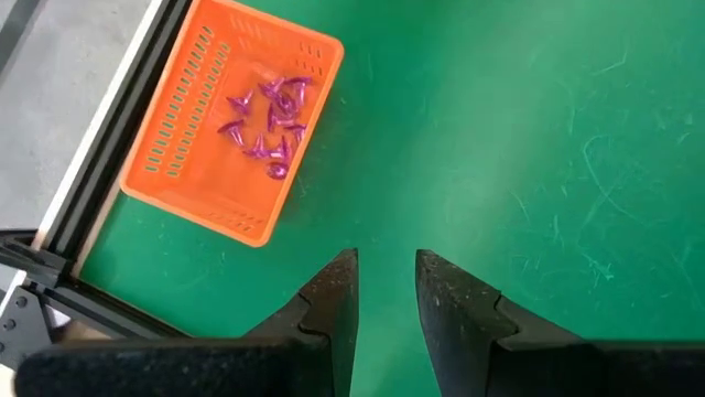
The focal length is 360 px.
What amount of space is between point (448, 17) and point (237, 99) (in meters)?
0.191

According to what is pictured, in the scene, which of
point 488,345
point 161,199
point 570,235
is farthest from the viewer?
point 570,235

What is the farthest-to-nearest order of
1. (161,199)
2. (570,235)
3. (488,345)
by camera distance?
(570,235), (161,199), (488,345)

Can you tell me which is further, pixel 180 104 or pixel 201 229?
pixel 201 229

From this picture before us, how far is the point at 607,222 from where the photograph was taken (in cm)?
29.0

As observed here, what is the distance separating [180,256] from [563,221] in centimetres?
32.2

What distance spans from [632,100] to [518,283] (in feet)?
0.587

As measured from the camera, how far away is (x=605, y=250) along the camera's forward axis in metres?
0.289

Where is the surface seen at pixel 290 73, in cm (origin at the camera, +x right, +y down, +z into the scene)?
(-5.5, -10.8, 29.8)

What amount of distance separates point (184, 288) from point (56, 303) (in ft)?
0.326

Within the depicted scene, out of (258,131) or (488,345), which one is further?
(258,131)

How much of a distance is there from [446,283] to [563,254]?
25.9 centimetres

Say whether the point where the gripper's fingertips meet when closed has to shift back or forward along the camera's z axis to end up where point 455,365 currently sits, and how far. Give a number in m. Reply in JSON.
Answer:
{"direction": "back", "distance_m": 0.035}

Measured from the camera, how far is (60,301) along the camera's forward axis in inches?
11.31

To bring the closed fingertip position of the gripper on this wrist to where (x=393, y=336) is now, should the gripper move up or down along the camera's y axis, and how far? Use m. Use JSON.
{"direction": "down", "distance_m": 0.091}

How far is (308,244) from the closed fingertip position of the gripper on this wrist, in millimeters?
196

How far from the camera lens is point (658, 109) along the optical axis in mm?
291

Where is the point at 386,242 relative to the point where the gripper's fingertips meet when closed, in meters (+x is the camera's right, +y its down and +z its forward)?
(0.015, 0.014, 0.186)

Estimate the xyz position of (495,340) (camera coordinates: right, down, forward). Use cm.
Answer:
(2.3, 2.3, 5.8)

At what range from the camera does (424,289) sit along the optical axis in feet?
0.307

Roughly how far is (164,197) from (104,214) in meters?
0.097

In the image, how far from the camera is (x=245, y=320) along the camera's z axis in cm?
29.8

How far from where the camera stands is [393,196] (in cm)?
29.7

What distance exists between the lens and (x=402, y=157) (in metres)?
0.298

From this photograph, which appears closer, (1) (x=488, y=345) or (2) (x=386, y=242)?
(1) (x=488, y=345)

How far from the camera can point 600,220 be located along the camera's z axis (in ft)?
0.952

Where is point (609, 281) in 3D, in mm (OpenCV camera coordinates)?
(207, 65, 288)
